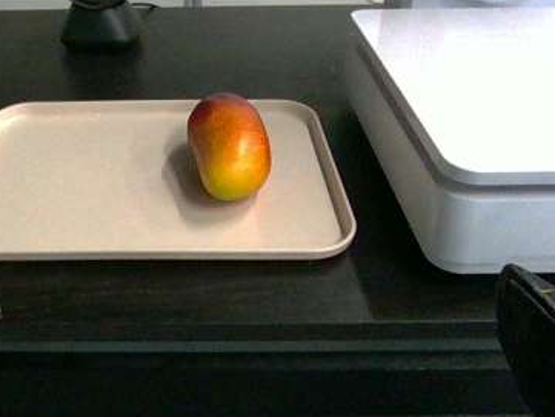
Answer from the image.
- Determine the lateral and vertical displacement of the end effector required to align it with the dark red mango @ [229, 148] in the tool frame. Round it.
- right 2 centimetres; down 16 centimetres
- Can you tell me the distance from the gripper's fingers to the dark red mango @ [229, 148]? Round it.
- 35 centimetres
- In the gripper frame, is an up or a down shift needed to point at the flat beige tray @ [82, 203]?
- down
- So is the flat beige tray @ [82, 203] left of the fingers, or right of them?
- left
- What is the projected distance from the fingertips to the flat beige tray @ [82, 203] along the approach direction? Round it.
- 31 centimetres
